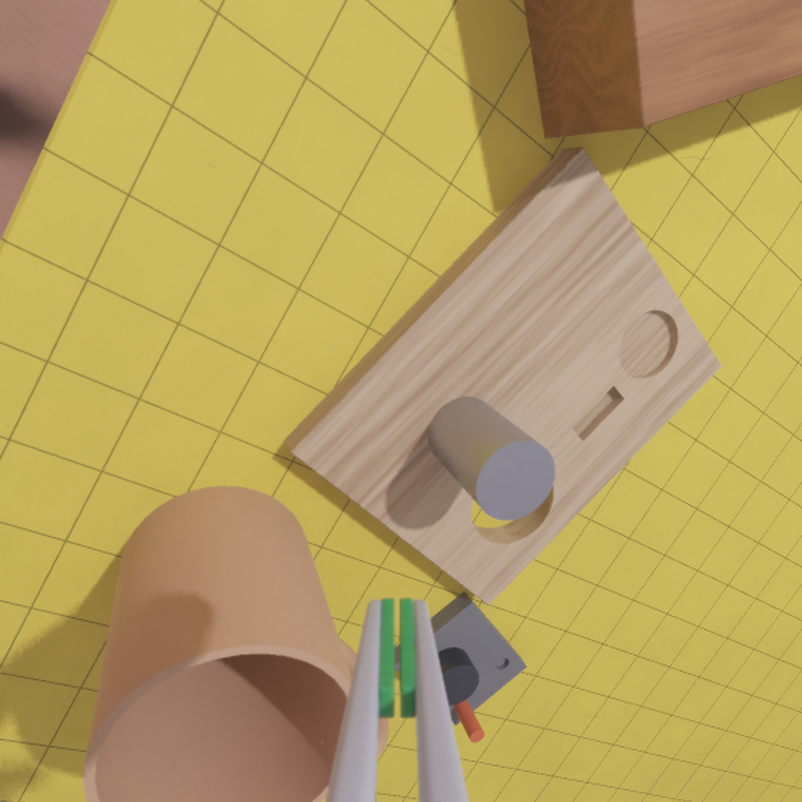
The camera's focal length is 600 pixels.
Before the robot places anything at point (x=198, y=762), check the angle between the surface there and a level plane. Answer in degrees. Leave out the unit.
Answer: 90
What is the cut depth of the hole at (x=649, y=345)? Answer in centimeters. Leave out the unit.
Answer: 0.4
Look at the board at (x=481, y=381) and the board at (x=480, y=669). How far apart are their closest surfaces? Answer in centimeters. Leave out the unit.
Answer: 0.5
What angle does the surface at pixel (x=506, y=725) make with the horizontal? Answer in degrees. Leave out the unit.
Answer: 0
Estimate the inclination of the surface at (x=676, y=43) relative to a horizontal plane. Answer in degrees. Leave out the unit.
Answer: 0
